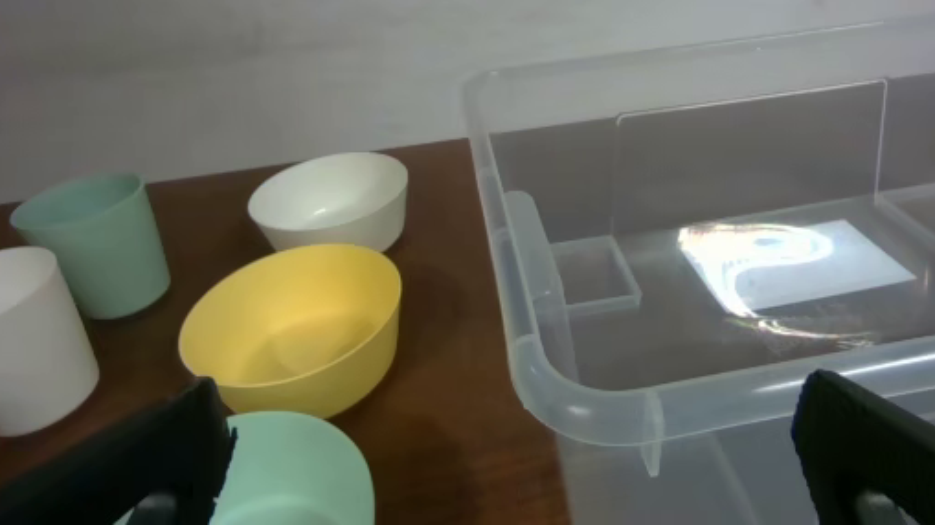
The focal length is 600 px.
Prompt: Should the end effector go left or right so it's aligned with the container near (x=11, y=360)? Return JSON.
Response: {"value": "left"}

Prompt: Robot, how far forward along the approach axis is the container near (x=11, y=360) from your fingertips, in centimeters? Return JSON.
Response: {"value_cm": 16.4}

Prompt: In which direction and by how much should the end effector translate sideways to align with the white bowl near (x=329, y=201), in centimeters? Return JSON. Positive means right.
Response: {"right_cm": -15.8}

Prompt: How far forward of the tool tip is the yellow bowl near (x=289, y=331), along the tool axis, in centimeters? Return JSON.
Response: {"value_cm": 22.6}

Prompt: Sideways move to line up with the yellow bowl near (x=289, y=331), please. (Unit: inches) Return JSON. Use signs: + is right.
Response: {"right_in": -5.7}

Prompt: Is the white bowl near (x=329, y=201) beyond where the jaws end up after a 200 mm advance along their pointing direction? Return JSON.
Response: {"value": true}

